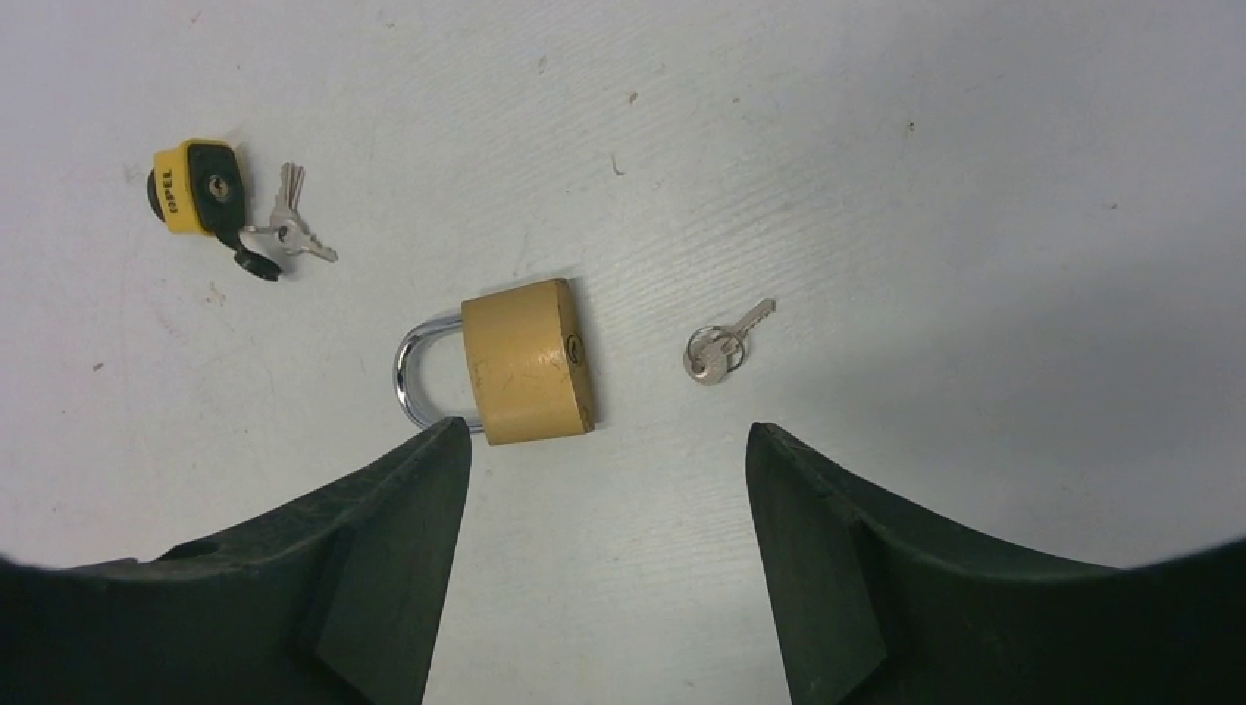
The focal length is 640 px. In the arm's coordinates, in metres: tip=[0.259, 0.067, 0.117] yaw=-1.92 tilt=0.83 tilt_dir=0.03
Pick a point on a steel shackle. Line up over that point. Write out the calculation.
Steel shackle: pixel (401, 370)
Where the gripper would land: (720, 366)
Gap right in the image ≈ -0.156 m
Gap up in the image ≈ -0.009 m
Image right, in the arm's axes = (cos(yaw), sin(yaw)) = (cos(-1.92), sin(-1.92)) = (-0.342, -0.940)
Image up, in the arm's axes = (-sin(yaw), cos(yaw)) = (0.940, -0.342)
Move = gap right × image right + gap up × image up = -0.156 × (-0.342, -0.940) + (-0.009) × (0.940, -0.342) = (0.045, 0.150) m
Goal = tip + move = (0.259, 0.067) + (0.045, 0.150) = (0.304, 0.217) m
Length of the move = √(0.045² + 0.150²) = 0.157 m
Already lined up (within 0.02 m)? 0.157 ≥ 0.02, so no
